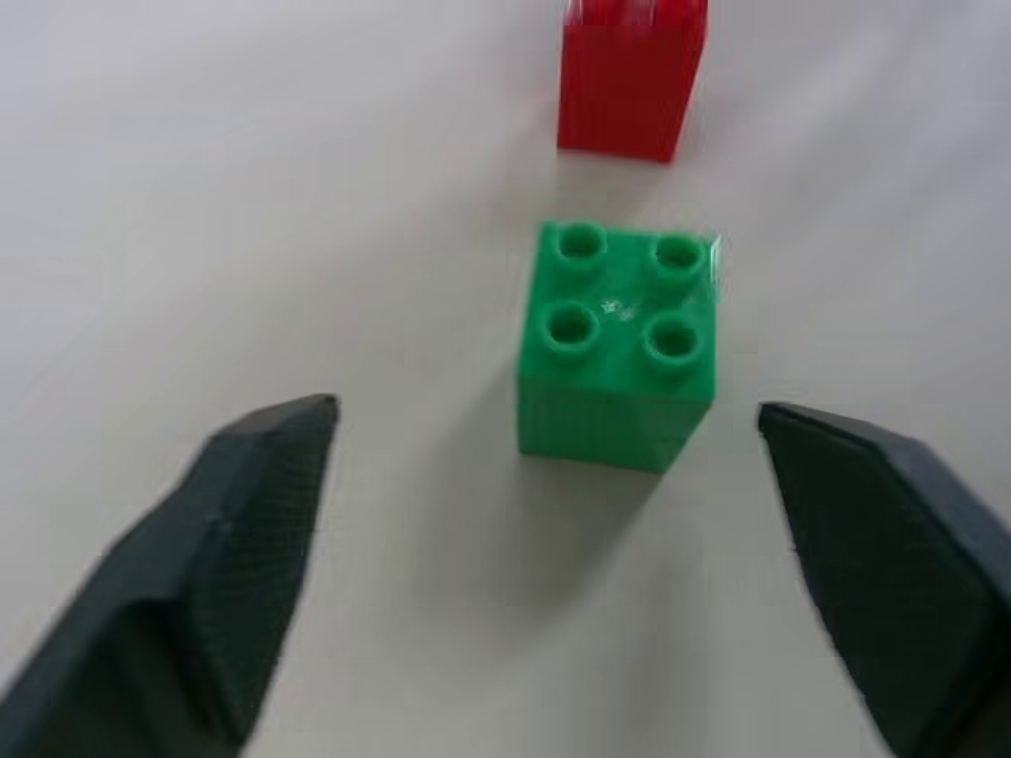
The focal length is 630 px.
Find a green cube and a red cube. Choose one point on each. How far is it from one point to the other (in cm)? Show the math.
Green cube: at (620, 346), depth: about 10.6 cm
Red cube: at (632, 76), depth: about 15.5 cm
Difference across the image: about 7.1 cm
Depth difference = 15.5 - 10.6 = 4.9 cm
Distance = sqrt(difference across the image^2 + depth difference^2) = sqrt(7.1^2 + 4.9^2) = 8.6 cm
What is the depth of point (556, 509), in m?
0.129
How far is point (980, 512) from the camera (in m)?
0.065
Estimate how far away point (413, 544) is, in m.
0.126
